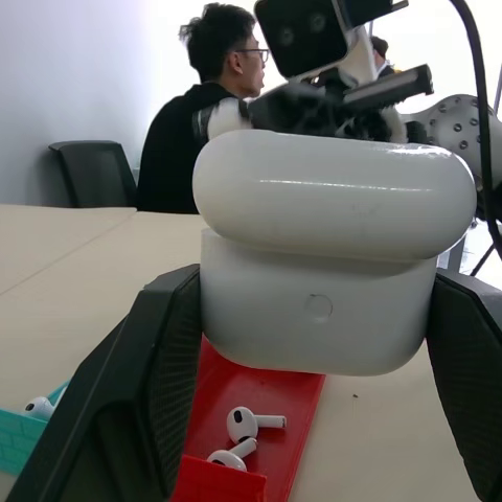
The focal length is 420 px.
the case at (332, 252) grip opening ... 5 centimetres
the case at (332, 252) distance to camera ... 8 centimetres
